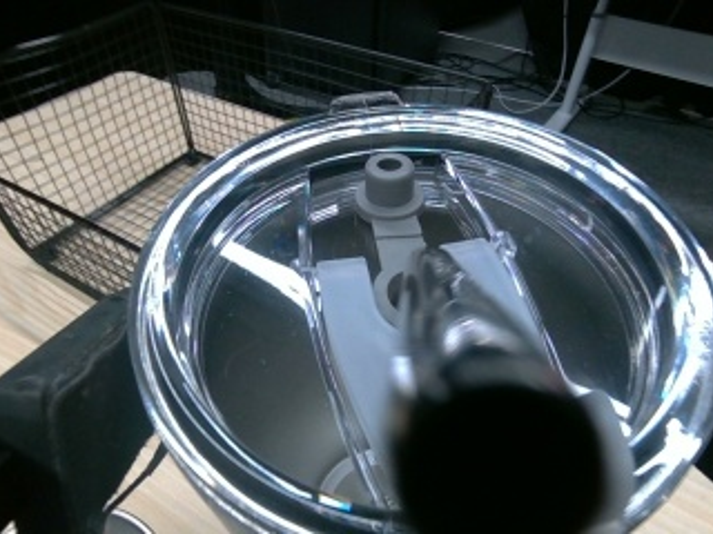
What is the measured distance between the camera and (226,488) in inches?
2.33

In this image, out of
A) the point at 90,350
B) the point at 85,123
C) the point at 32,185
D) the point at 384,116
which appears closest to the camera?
the point at 90,350

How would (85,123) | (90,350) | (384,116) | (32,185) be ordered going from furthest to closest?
(85,123)
(32,185)
(384,116)
(90,350)

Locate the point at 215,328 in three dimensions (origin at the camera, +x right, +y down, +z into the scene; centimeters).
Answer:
(-2.5, 1.1, 8.5)

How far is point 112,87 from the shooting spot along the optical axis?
678 mm

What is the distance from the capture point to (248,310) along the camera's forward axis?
0.088 meters

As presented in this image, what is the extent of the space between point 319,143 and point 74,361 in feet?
0.221

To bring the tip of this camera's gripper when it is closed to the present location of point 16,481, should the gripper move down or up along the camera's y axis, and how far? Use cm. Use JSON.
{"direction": "down", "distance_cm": 2.0}

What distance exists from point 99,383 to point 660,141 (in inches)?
84.74

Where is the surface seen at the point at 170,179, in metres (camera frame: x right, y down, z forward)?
(-0.199, -0.094, 0.518)

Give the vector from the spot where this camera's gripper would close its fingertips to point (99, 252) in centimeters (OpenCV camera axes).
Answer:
(-24.2, -2.0, 32.6)

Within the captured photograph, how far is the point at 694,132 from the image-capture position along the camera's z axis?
1850 mm

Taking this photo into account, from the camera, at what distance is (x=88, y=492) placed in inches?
2.55

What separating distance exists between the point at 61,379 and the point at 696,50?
6.575 ft

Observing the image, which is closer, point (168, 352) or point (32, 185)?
point (168, 352)

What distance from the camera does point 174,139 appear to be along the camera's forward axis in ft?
1.894

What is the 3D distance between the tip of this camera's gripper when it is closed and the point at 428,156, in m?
0.033

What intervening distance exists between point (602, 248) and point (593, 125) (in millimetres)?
2053

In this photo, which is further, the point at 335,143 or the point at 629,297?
the point at 335,143

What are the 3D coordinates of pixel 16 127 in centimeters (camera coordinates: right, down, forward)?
(-41.4, -17.0, 58.9)

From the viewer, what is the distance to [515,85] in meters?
2.037

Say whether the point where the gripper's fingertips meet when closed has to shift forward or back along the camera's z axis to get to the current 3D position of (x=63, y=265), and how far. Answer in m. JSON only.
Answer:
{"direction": "forward", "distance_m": 0.311}

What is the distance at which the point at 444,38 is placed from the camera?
7.229 ft

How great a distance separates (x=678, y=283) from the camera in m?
0.077

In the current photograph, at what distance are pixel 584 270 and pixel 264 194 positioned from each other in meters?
0.065

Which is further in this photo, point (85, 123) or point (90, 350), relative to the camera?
point (85, 123)

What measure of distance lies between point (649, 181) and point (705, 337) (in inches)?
72.06
